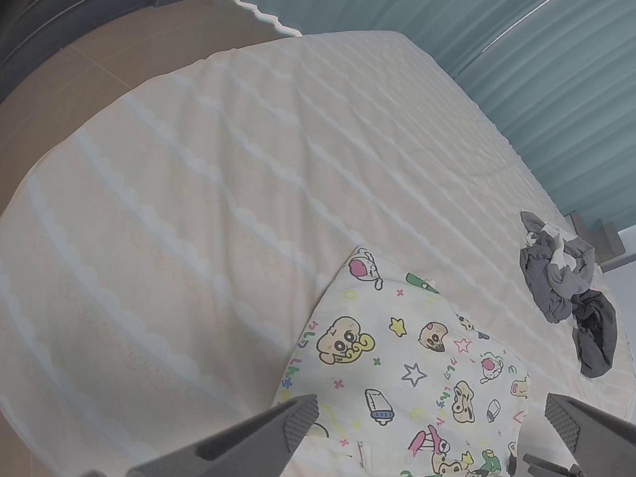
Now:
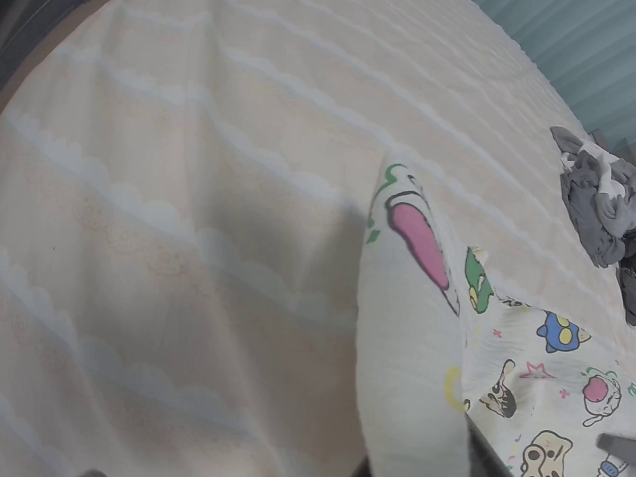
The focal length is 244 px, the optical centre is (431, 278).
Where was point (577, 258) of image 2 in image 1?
[528, 311]
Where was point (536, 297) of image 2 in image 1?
[484, 329]
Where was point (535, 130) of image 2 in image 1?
[505, 215]
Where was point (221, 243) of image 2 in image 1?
[312, 256]
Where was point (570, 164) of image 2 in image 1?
[532, 241]
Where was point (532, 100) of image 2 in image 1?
[507, 190]
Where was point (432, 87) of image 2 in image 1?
[428, 185]
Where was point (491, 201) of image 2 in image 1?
[457, 262]
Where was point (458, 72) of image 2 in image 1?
[449, 172]
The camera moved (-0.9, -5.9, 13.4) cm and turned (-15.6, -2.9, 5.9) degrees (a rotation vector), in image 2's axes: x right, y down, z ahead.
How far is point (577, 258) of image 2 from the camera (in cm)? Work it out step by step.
In image 1: (528, 311)
Lens distortion: too large to triangulate
Estimated depth: about 40.5 cm
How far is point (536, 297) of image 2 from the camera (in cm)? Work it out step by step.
In image 1: (484, 329)
Lens distortion: small
Corrected for the turn = (484, 329) rotated by (15.6, 2.9, -5.9) degrees = (498, 256)
Shift in y = 256 - 297 = -41 px
Pixels from centre = 256 - 278 = -22 px
Depth = (focal length * move down - pixels from centre * move ahead) / shift = (244 * (-5.9) - (-22) * 13.4) / (-41) = (-1439.6 - (-294.8)) / (-41) = -1144.8 / (-41) = 27.9 cm
